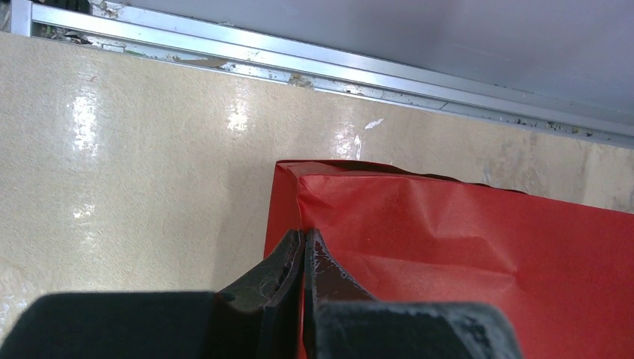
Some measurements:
(1) I want to know how far pixel <83, 119> is from the camera. Answer in a sentence.
Solution: The depth is 18.1 cm.
(2) I want to know how far pixel <11, 111> is from the camera. Answer in a sentence.
Solution: The depth is 17.2 cm.
(3) I want to know how far pixel <155, 197> is from the camera. Answer in a sentence.
Solution: The depth is 19.5 cm.
(4) I want to know how far pixel <24, 123> is from the camera. Answer in a sentence.
Solution: The depth is 17.4 cm.
(5) I want to know how far pixel <365, 188> is from the camera. Answer in a sentence.
Solution: The depth is 18.9 cm.
(6) I want to know how far pixel <447, 80> is from the camera. Answer in a sentence.
Solution: The depth is 27.4 cm.
(7) What's the depth to pixel <533, 170>? Answer in a sentence.
Solution: It's about 27.1 cm away.
